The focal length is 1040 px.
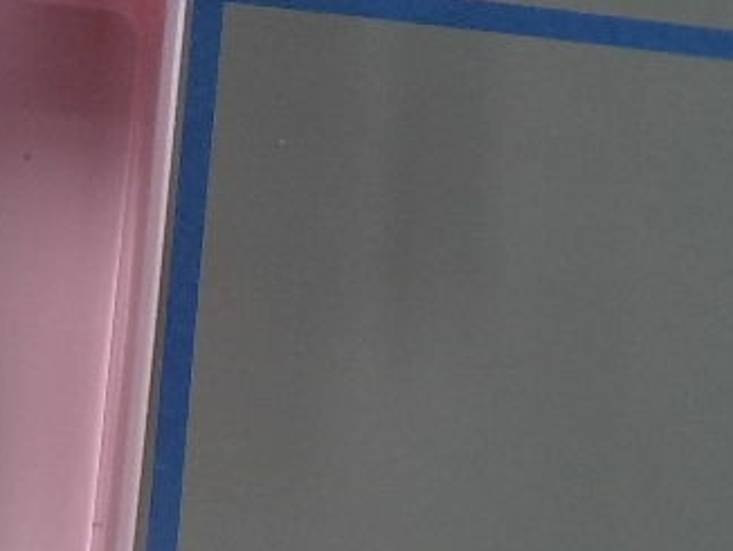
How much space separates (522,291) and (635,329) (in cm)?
4.1

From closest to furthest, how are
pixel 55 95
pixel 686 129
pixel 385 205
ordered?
pixel 55 95 < pixel 385 205 < pixel 686 129

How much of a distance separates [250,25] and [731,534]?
236 mm

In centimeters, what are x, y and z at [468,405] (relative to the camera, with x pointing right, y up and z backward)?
(3.4, -4.4, -35.0)

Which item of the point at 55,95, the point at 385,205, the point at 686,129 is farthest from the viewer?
the point at 686,129

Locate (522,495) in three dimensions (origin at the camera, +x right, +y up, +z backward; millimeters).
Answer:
(52, -74, -352)

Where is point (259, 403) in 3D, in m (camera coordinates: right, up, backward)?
(-0.035, -0.042, -0.335)

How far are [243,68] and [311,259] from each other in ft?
0.216

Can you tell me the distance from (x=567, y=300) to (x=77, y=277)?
0.534 feet

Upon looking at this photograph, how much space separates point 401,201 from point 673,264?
9.6 centimetres

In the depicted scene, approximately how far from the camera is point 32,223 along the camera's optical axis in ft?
1.056

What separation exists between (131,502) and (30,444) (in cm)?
10.1

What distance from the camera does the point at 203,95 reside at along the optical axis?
1.110ft

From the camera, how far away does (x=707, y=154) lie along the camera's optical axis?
1.229ft

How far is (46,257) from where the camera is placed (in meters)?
0.322

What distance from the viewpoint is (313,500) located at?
0.337 m

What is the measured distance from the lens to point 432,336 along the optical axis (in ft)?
1.147

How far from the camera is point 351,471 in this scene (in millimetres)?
340

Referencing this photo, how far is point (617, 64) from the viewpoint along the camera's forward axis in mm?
370

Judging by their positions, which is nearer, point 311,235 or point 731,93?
point 311,235

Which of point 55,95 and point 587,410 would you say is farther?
point 587,410

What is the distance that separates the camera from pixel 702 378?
368mm

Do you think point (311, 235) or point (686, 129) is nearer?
point (311, 235)
